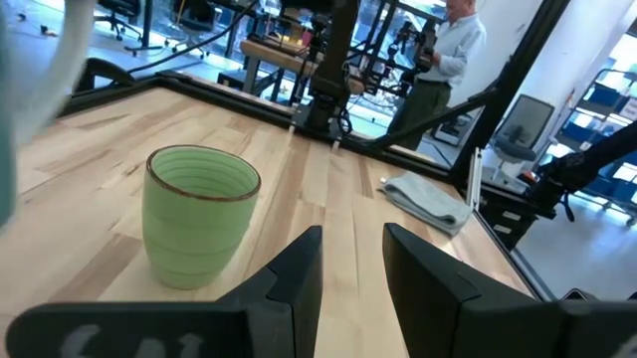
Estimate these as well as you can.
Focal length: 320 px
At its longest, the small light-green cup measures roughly 12.1 cm.
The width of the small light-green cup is 7.8 cm.
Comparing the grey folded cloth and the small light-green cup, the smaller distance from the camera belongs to the small light-green cup.
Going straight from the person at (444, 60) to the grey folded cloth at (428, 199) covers 170.8 cm.
